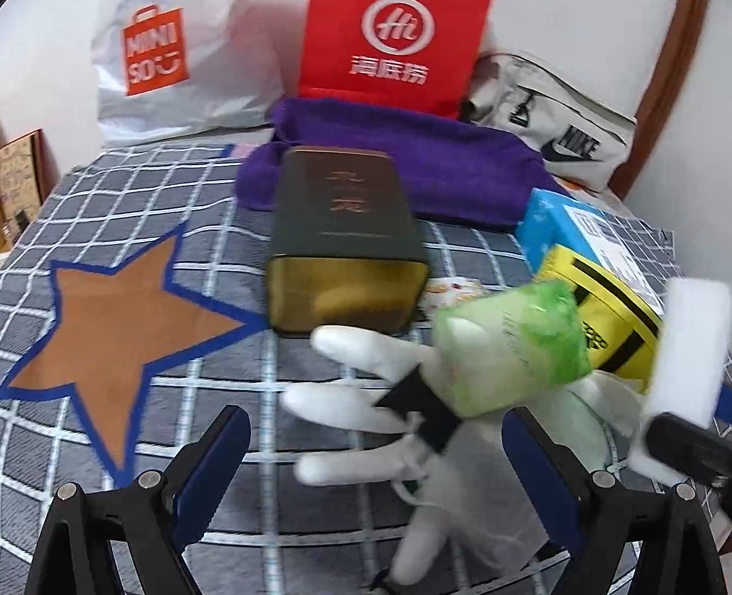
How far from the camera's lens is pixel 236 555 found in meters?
0.102

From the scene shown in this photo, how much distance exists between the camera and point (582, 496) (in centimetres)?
5.6

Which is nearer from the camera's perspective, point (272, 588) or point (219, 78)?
point (272, 588)

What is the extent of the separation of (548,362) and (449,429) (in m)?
0.052

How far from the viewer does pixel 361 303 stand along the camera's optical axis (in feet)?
0.558

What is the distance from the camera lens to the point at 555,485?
0.215 feet

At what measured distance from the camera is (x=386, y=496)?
13.3cm

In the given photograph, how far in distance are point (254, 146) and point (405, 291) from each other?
0.279 metres

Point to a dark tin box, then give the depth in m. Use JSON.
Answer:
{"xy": [344, 246], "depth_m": 0.149}

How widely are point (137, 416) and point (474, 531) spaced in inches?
6.75

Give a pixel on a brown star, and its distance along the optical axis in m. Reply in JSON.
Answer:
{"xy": [117, 332], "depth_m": 0.160}

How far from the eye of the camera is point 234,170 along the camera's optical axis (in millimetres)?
292

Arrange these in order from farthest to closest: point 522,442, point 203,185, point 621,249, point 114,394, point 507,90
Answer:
point 507,90, point 203,185, point 621,249, point 114,394, point 522,442

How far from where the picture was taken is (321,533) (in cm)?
11.7

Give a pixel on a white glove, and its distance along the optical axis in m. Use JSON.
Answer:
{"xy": [360, 403], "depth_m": 0.146}

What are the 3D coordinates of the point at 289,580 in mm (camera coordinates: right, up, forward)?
(-33, -117, 99)

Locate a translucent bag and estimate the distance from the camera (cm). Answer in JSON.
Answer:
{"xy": [490, 489], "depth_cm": 12.0}

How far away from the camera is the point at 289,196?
17.1 cm

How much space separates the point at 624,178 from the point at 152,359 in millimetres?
917

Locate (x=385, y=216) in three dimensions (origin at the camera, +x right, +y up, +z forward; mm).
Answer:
(10, 42, 169)

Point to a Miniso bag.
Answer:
(176, 45)

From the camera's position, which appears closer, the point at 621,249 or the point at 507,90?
the point at 621,249

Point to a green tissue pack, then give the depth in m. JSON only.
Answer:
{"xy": [512, 343], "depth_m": 0.122}
